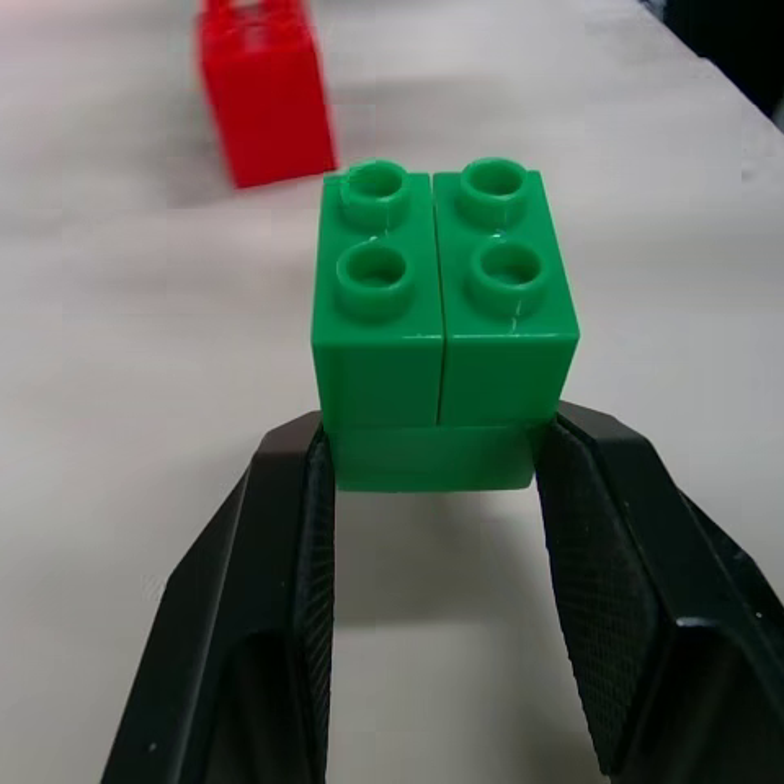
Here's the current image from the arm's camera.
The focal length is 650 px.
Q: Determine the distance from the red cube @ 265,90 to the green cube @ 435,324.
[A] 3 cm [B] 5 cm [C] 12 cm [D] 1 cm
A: [C]
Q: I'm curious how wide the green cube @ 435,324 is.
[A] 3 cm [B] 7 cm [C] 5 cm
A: [A]
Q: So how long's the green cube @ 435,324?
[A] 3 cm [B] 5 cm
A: [B]
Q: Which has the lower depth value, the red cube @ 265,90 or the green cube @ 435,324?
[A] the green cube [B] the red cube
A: [A]
